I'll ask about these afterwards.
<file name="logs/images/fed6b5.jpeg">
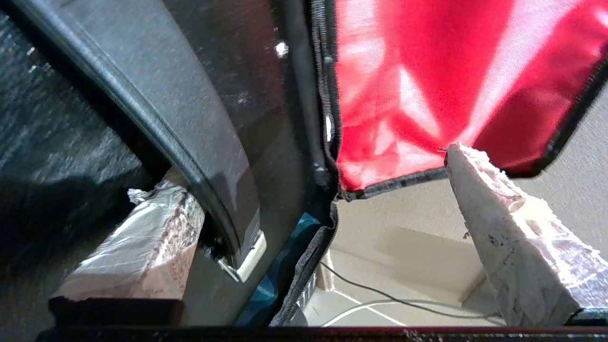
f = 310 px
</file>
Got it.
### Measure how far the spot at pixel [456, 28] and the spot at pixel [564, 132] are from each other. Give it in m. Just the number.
0.126

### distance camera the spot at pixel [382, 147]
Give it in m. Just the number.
0.243

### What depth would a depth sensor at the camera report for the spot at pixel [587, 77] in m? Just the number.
0.192

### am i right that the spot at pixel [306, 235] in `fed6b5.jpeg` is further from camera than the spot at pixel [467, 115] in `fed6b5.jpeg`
yes

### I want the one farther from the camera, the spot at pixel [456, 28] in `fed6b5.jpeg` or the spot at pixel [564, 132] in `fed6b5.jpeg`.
spot at pixel [564, 132] in `fed6b5.jpeg`

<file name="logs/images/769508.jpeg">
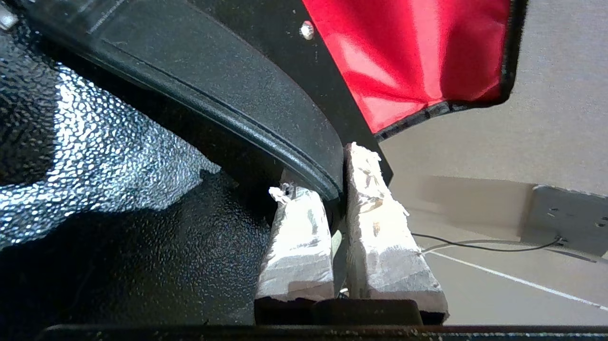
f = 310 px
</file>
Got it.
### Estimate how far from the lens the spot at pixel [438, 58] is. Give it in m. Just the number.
0.248

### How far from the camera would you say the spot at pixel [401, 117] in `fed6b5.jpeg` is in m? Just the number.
0.224

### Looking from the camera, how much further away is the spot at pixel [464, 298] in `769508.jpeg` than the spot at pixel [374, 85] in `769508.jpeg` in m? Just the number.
0.408

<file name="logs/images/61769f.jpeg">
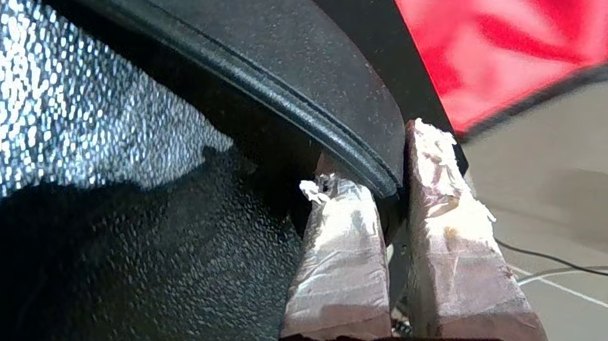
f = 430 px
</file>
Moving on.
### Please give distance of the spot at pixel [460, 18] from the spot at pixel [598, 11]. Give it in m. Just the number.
0.077

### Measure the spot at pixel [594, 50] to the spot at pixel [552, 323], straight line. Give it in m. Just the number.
0.580

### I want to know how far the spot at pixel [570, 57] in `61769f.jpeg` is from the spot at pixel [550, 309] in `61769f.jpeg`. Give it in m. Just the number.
0.579

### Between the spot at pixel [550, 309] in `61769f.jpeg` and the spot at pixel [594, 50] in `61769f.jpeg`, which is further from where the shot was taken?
spot at pixel [550, 309] in `61769f.jpeg`

